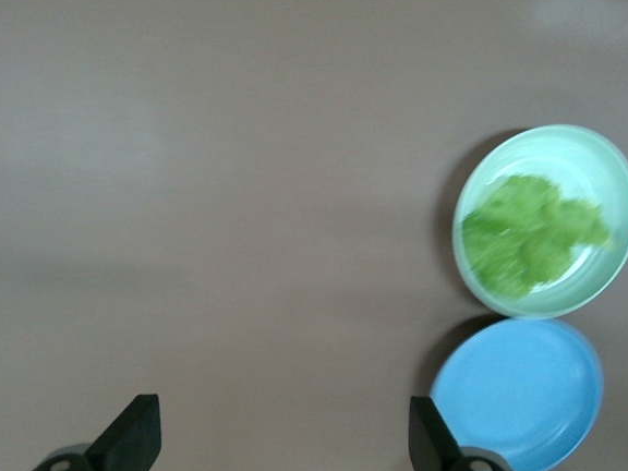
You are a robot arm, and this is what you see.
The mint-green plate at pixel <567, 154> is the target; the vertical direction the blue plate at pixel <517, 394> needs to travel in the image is up.
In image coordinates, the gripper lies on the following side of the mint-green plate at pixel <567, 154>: left.
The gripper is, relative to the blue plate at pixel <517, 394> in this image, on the left.
